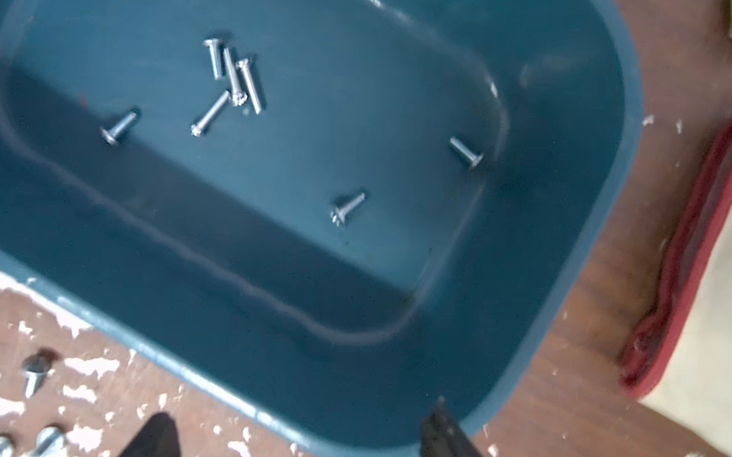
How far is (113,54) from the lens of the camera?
0.590ft

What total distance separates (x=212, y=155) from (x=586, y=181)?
144 mm

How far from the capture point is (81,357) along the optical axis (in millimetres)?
194

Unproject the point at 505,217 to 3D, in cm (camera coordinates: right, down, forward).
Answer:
(5.4, -0.5, 19.3)

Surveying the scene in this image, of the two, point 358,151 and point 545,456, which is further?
point 545,456

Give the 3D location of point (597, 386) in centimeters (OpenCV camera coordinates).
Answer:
(10.3, 6.6, 23.4)

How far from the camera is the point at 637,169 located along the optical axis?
227mm

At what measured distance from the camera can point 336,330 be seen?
20.9 cm

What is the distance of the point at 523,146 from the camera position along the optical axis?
0.656 feet

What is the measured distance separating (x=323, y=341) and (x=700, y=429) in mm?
161

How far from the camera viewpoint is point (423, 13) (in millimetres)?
196

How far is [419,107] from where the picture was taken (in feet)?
0.67

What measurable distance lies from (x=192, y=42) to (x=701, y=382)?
0.26 m

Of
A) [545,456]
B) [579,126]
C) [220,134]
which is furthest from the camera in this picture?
[545,456]

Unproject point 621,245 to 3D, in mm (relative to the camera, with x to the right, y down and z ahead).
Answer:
(114, 6, 229)

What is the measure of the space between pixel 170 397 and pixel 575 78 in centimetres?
20.7

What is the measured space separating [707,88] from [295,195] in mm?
193

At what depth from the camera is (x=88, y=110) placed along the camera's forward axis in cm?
18.1

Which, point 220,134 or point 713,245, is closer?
point 220,134

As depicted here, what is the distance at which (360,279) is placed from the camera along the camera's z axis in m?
0.21

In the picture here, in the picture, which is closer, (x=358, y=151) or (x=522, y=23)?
(x=522, y=23)

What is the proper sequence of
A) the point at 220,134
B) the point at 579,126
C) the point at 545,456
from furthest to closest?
the point at 545,456
the point at 220,134
the point at 579,126

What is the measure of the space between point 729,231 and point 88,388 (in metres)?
0.29
